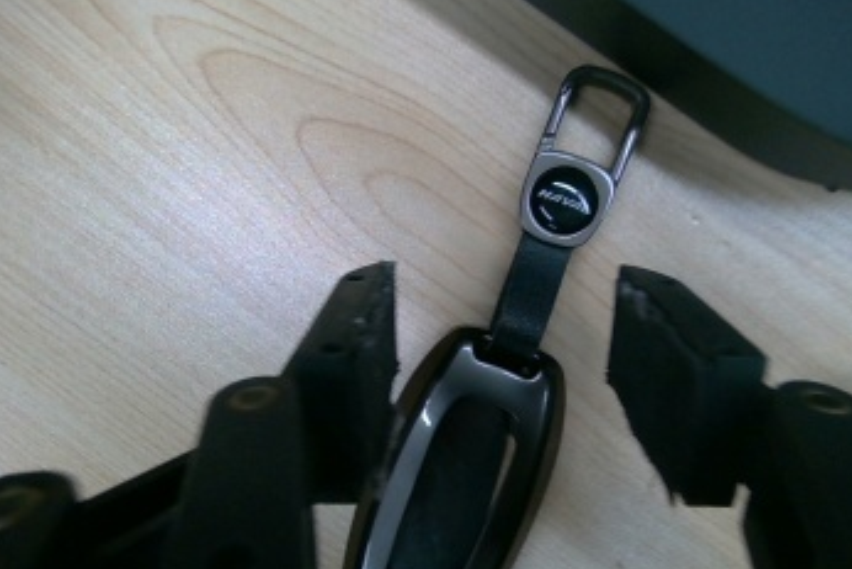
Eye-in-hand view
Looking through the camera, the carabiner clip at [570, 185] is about 4.9 in away.
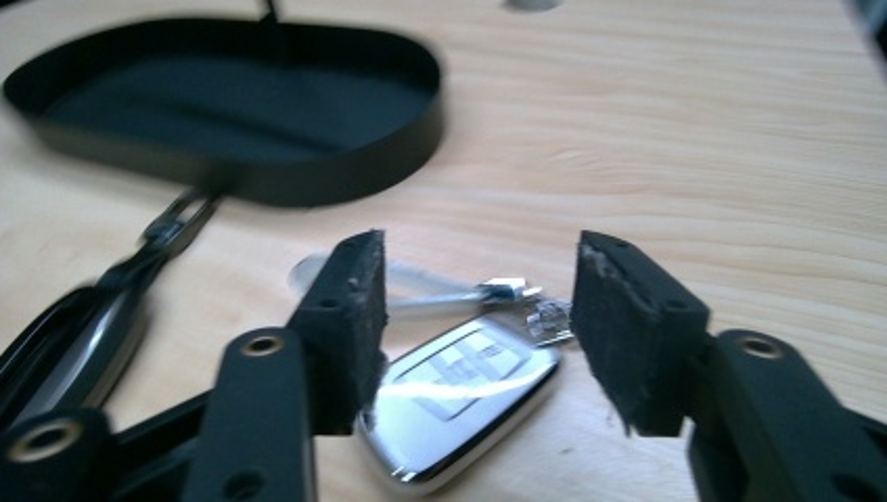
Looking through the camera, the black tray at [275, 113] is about 11.7 in away.
